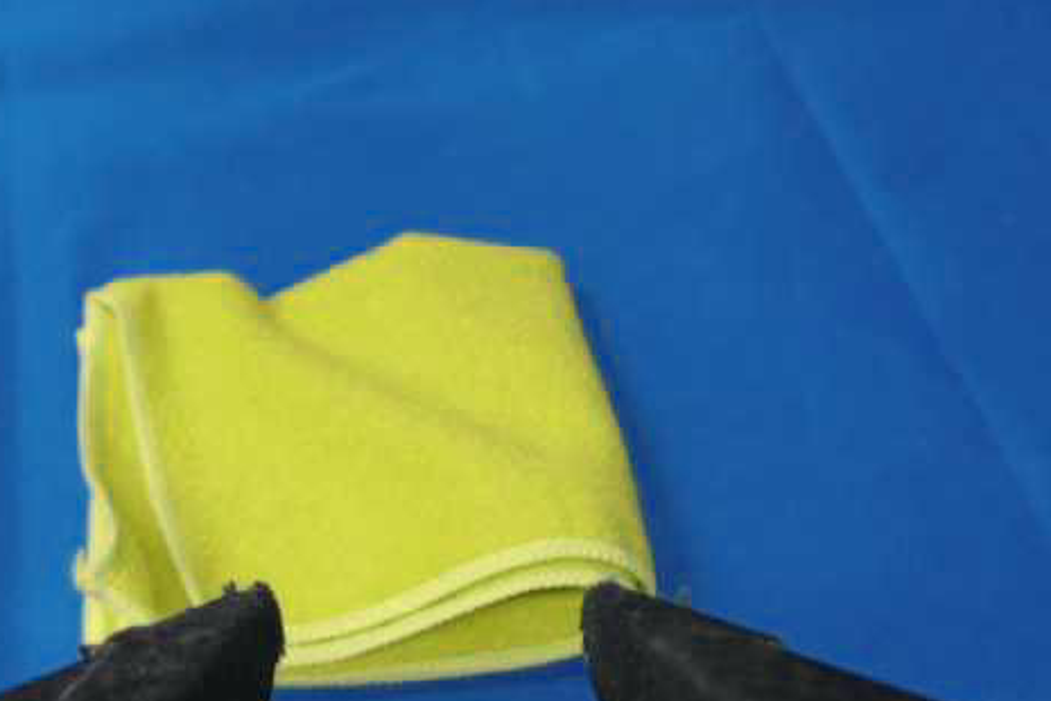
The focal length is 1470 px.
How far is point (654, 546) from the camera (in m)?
0.385
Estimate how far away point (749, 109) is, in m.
0.498
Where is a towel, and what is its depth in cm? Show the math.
Pixel: (385, 439)
Endpoints: (89, 509), (616, 426)
Apparent size = sqrt((616 - 89)^2 + (509 - 426)^2) = 533 px
Actual size: about 14.3 cm
Distance = focal length * actual size / apparent size = 1470 * 14.3 / 533 = 39.4 cm
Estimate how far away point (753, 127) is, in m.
0.491
